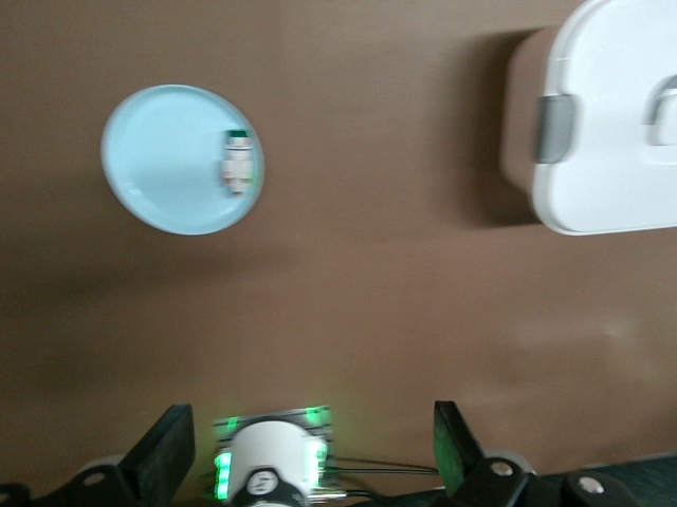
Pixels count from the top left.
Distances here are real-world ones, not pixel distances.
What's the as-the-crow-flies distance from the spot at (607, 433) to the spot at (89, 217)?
39.4 inches
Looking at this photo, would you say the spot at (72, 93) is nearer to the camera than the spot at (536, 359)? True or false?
True
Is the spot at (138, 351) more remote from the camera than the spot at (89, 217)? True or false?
True
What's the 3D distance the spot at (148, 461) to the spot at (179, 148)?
18.3 inches
